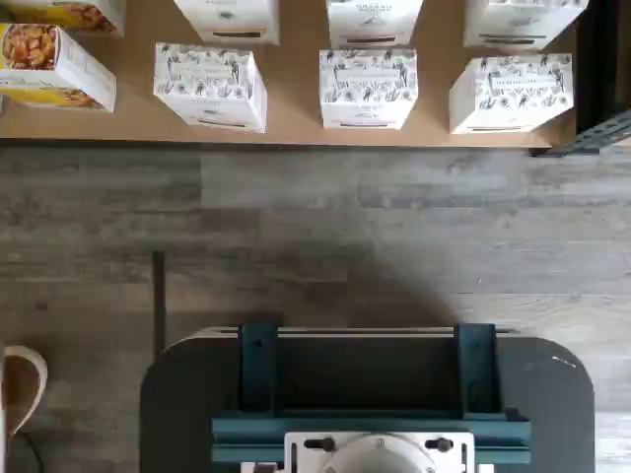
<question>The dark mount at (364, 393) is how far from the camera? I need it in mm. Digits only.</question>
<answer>655</answer>
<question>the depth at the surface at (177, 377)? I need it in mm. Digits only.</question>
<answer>661</answer>
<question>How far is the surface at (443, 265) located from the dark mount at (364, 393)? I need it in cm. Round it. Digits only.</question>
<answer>38</answer>
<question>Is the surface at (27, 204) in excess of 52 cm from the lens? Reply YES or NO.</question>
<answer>YES</answer>
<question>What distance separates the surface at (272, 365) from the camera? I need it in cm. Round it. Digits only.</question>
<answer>63</answer>
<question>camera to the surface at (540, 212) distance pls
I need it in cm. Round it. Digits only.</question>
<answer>97</answer>
